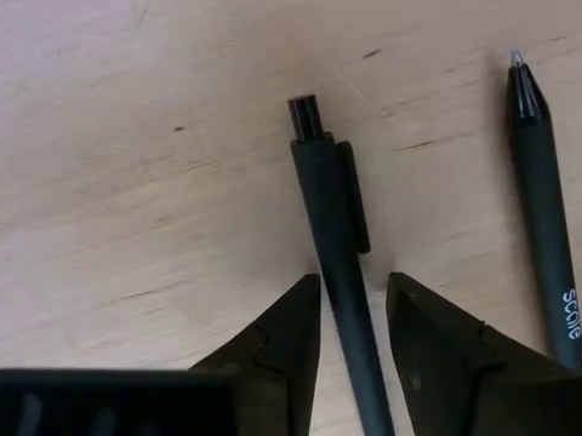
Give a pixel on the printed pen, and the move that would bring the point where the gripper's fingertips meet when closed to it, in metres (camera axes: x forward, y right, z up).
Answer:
(545, 207), offset (-0.010, 0.051, 0.023)

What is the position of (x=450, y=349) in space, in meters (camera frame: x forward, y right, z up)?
(0.062, 0.026, -0.021)

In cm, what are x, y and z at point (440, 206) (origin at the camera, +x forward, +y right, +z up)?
(10.0, 3.9, 0.3)

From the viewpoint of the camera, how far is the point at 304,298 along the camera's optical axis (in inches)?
3.36

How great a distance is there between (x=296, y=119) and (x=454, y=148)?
0.130 feet

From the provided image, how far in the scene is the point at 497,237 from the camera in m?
0.105

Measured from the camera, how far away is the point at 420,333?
0.074 m

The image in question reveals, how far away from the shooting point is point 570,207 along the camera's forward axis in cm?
10.4

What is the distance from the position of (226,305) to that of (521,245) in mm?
84

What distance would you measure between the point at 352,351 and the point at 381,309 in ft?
0.046

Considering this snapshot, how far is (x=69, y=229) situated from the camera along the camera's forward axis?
0.094 meters

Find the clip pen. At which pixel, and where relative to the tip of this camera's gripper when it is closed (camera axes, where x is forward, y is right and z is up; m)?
[334, 279], offset (-0.010, -0.004, 0.005)

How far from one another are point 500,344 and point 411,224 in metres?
0.043

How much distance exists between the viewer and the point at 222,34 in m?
0.082

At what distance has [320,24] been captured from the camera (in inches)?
3.24

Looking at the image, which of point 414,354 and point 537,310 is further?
point 537,310

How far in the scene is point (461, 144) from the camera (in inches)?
3.72

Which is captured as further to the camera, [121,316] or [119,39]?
[121,316]
